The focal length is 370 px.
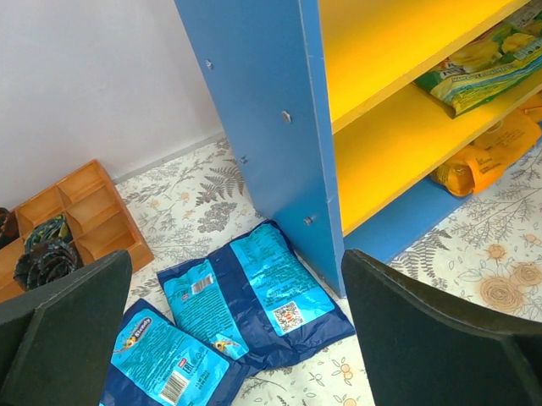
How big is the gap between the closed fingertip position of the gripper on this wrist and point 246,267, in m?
0.32

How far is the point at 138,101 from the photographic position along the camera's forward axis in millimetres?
630

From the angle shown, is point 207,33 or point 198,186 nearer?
point 207,33

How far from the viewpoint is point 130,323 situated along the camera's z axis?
17.97 inches

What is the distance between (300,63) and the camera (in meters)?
0.22

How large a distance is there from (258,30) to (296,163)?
117 mm

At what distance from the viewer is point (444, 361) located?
0.08 m

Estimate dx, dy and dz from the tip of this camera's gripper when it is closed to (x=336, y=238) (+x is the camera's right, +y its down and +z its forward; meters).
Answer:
(0.076, 0.015, 0.210)

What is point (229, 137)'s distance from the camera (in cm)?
45.3

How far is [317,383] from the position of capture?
15.97 inches

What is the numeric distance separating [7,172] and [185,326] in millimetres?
464

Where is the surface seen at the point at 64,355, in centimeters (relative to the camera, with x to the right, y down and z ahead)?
(-5.2, 3.9, 8.8)

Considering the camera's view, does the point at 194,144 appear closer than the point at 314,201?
No

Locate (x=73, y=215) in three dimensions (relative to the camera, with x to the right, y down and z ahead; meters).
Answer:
(-0.348, 0.022, 0.614)

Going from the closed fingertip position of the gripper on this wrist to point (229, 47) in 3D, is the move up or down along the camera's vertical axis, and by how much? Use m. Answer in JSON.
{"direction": "up", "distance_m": 0.145}

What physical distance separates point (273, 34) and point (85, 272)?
17.9cm

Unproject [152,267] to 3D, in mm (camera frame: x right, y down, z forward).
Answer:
(-183, 100, 550)

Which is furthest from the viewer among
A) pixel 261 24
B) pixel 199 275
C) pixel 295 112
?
pixel 199 275

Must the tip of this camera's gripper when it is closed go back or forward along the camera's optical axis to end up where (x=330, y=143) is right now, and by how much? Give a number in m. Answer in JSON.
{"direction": "forward", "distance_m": 0.118}

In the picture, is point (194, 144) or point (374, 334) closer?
point (374, 334)

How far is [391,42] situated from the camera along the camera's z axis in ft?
0.98

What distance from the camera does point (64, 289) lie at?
3.62 inches

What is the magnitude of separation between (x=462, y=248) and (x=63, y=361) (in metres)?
0.48

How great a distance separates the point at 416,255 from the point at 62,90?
58.9 centimetres

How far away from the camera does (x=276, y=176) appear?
0.39m

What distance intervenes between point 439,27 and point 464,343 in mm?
296

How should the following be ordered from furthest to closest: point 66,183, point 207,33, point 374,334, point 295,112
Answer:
1. point 66,183
2. point 207,33
3. point 295,112
4. point 374,334
